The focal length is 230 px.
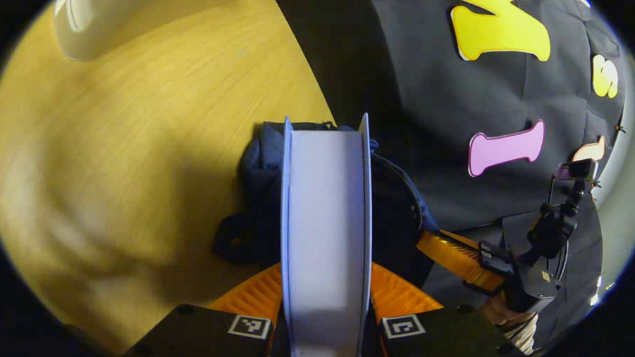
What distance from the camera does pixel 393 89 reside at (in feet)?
1.355

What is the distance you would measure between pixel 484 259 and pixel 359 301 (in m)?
0.151

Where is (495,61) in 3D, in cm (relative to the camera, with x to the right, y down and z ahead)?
(39.4, -29.1, 30.4)

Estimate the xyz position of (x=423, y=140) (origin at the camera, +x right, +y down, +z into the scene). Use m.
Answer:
(0.266, -0.107, 0.509)

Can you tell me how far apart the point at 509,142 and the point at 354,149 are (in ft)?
2.021

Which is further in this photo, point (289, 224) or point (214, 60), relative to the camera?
point (214, 60)

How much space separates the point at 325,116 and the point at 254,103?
245 millimetres

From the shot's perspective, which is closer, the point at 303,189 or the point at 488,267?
the point at 303,189

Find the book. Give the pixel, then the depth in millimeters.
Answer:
(325, 250), 104 millimeters

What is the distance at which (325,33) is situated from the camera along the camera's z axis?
1.086ft

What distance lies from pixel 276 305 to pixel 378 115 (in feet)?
1.582

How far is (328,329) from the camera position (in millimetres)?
91

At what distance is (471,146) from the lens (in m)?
0.483

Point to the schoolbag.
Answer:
(402, 207)

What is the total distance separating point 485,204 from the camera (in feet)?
2.198

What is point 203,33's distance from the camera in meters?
0.164

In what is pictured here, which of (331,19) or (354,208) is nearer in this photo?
(354,208)

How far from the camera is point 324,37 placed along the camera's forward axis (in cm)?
34.0

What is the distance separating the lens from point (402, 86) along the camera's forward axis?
0.406 meters
